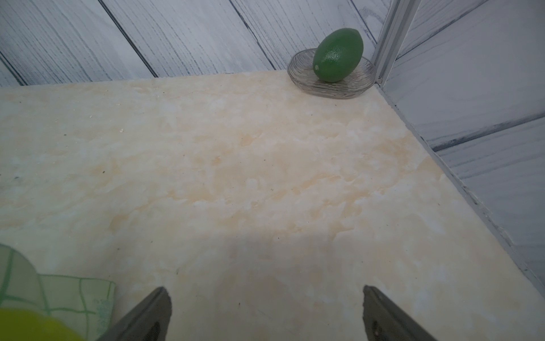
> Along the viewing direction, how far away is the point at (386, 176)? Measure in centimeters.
Approximately 19.9 centimetres.
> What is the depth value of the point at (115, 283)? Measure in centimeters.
I'd estimate 14.5 centimetres.
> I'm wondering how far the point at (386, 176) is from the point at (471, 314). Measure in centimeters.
About 11.3 centimetres, straight-line.
